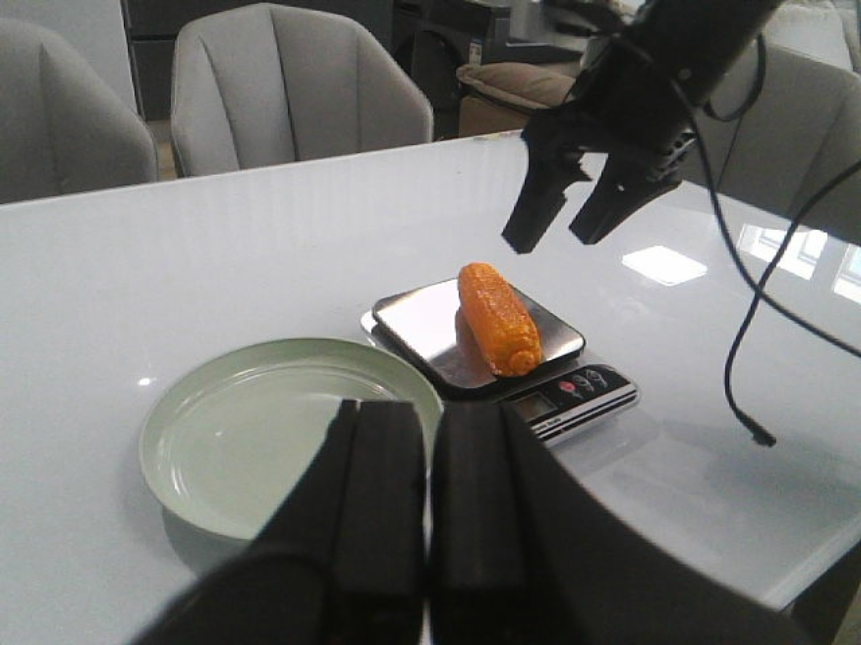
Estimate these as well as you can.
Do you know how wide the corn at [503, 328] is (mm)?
About 44 mm.
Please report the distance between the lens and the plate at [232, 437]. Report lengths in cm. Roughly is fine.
About 45 cm.
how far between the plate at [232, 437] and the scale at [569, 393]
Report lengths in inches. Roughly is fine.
About 10 in.
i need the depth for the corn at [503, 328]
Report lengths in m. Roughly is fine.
About 0.47 m.
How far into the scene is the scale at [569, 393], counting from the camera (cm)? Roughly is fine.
About 50 cm.
